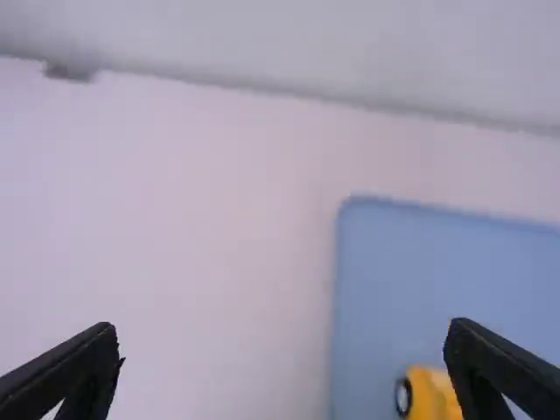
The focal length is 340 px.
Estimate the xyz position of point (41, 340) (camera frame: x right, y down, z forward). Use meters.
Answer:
(-0.195, 0.103, 0.277)

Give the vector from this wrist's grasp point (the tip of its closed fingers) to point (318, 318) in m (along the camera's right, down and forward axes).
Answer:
(0.032, 0.059, 0.212)

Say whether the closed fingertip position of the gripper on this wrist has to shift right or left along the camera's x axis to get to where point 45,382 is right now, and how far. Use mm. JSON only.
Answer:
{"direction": "left", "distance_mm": 47}

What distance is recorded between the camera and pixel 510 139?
1.545 ft

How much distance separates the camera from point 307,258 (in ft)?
1.116

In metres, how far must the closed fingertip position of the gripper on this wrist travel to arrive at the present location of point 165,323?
0.230

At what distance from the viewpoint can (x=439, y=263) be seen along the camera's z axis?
348 mm

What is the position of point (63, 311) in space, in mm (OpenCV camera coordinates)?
(-187, 83, 291)

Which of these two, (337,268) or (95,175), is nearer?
(337,268)

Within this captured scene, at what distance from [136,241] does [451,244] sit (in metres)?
0.323

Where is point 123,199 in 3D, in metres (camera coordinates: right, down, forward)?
(-0.165, -0.016, 0.359)

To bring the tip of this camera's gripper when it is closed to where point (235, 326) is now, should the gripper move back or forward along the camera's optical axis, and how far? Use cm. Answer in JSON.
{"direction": "forward", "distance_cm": 20.2}

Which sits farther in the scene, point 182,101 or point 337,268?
point 182,101

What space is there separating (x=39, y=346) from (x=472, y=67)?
53.2cm

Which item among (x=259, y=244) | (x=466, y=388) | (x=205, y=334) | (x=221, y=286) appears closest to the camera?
(x=466, y=388)

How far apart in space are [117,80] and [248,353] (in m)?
0.402

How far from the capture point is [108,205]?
0.353 metres

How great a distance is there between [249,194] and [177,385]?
0.197 meters

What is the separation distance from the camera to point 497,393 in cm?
8.0

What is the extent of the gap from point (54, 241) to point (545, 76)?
1.889ft

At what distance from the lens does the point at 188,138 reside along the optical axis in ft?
1.366

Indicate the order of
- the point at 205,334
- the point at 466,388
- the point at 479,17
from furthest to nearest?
the point at 479,17
the point at 205,334
the point at 466,388

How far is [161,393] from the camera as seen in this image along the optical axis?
0.264 metres

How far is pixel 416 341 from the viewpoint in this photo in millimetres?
303

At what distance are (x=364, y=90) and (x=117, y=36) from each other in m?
0.330

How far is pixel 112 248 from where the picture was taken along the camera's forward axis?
0.328 metres

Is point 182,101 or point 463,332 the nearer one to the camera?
point 463,332
